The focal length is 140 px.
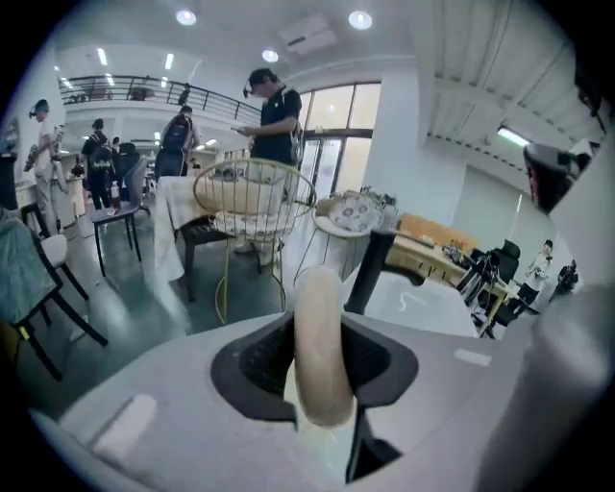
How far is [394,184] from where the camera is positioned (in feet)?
10.39

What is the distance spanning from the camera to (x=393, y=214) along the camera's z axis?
3045mm

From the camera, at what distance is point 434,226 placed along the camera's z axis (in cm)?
274.0

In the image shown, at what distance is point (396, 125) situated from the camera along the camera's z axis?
107.22 inches

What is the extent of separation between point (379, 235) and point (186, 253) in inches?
35.43

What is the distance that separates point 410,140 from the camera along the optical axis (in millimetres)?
2660

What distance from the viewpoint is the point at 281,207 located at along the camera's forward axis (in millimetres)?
955

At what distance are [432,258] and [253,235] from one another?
4.214 feet

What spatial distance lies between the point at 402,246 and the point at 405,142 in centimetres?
337.9

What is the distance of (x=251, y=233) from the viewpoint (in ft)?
1.87

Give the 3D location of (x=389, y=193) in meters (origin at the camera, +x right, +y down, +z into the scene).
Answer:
(2.014, -1.220, 3.289)

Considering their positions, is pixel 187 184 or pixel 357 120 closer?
pixel 187 184

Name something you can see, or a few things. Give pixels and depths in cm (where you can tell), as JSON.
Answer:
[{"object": "soap", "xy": [322, 345]}, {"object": "black faucet", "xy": [370, 273], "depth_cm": 24.8}]

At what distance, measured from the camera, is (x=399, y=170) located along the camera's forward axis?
3.03 metres

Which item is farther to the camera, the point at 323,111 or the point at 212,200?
the point at 323,111

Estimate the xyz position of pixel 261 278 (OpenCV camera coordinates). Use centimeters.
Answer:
(-38.2, 29.0, 109.9)

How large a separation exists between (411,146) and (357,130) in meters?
1.62

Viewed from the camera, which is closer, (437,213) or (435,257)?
(435,257)
